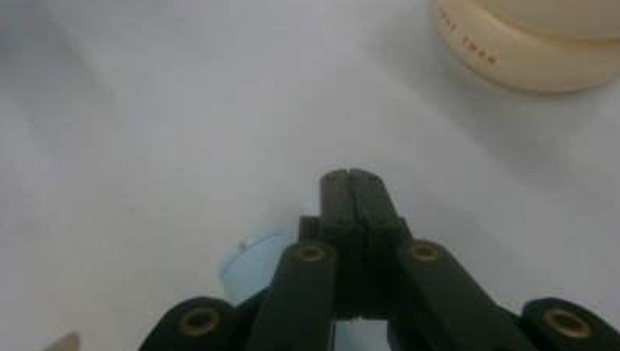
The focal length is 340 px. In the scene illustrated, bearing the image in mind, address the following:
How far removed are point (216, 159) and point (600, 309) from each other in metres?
0.18

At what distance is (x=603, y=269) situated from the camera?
0.444 ft

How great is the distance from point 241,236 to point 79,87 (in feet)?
0.47

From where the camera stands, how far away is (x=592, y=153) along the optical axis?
15.4 centimetres

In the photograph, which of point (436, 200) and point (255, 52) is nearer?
point (436, 200)

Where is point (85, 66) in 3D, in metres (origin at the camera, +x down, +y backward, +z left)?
(-0.068, -0.214, 0.139)

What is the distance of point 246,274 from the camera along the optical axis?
0.480ft

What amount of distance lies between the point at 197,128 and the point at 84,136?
0.216ft

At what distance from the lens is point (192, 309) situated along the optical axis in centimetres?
6.1

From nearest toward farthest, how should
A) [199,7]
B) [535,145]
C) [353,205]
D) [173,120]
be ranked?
[353,205] < [535,145] < [173,120] < [199,7]

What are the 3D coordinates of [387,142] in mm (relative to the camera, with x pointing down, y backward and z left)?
(-16, -169, -39)

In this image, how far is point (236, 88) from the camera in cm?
19.4

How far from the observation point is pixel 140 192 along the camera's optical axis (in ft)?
0.57

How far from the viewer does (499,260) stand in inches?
5.58

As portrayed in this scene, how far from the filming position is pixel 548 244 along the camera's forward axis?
14.2cm

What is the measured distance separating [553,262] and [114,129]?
8.88 inches

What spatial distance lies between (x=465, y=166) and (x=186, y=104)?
15.1cm

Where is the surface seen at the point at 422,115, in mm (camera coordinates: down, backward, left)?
(-30, -172, -57)

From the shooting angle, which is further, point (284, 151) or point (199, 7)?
point (199, 7)

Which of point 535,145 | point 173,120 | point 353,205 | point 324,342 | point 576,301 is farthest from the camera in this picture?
point 173,120

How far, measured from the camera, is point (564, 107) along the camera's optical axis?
0.16m

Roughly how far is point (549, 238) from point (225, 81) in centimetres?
17.9

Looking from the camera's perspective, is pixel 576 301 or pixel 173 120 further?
pixel 173 120
